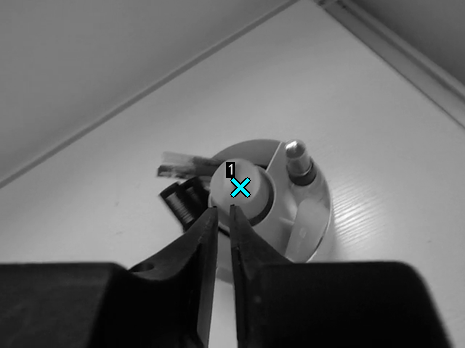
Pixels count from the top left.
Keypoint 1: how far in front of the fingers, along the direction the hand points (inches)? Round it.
2 inches

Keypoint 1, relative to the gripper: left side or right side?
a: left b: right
b

